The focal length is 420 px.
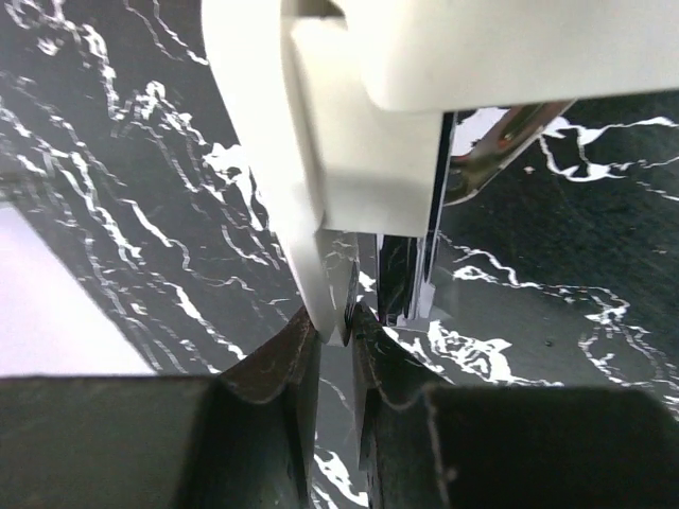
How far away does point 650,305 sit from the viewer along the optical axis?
0.138m

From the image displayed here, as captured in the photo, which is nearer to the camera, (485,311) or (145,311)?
(485,311)

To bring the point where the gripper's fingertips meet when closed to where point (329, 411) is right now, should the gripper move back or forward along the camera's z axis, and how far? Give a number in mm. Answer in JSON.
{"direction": "forward", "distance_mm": 101}

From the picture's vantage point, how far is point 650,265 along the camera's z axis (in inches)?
5.30

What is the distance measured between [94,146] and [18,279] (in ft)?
0.732

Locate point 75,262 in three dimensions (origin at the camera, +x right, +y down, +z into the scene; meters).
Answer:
(-0.267, 0.004, 0.413)

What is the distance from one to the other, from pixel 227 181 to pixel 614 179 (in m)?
0.192

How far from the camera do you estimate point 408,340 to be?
0.200 metres

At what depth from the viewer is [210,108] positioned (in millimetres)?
234

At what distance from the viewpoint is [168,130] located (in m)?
0.263

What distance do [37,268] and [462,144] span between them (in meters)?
0.487

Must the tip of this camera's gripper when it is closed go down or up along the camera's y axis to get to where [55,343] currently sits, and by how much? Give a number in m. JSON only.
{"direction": "down", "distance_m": 0.065}

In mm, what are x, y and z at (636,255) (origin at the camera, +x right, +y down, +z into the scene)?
(98, -1, 136)

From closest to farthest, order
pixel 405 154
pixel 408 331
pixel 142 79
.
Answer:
pixel 405 154, pixel 408 331, pixel 142 79

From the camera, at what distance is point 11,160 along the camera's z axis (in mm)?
439

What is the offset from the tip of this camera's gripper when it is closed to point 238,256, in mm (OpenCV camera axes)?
(-62, -21, 109)

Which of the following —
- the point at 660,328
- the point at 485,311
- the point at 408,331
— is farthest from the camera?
the point at 408,331

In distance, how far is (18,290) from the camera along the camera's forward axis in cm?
43.3

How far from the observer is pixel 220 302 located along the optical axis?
0.933 feet

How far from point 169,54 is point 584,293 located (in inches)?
9.80

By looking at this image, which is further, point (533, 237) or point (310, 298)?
point (533, 237)

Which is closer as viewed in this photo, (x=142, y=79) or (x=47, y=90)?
(x=142, y=79)

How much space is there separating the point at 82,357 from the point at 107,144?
219mm

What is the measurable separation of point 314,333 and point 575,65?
8.7 cm

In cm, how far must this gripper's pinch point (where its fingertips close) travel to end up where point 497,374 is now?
8.2

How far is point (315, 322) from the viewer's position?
11.2cm

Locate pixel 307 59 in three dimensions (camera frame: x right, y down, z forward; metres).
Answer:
(-0.004, -0.024, 0.050)
